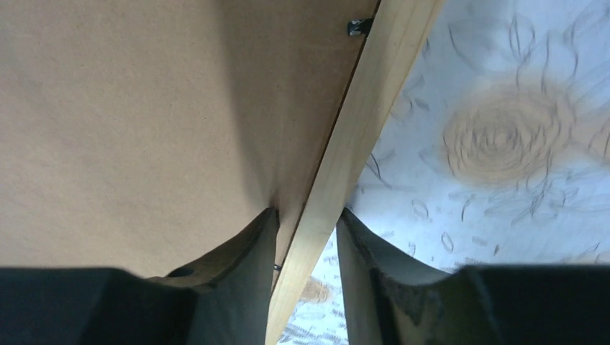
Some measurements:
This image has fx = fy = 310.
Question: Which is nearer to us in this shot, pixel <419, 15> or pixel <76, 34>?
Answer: Pixel <419, 15>

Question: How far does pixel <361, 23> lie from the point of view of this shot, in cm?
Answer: 9.8 centimeters

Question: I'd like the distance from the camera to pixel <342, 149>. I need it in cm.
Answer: 12.6 centimeters

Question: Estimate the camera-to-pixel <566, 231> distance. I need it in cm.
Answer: 12.8 centimeters

